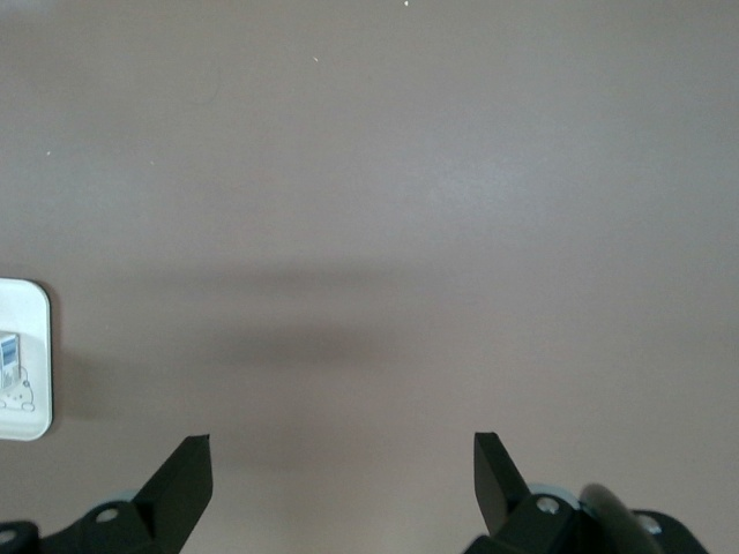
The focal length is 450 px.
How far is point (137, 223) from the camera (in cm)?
56.9
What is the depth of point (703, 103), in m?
0.508
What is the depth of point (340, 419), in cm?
58.5
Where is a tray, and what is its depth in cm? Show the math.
Position in the image: (32, 346)
Opposite edges: (26, 281), (26, 440)
Size in pixels = 440 - 281 = 159 px
Physical size: about 22.2 cm
Distance = focal length * physical size / size in pixels = 450 * 22.2 / 159 = 62.8 cm
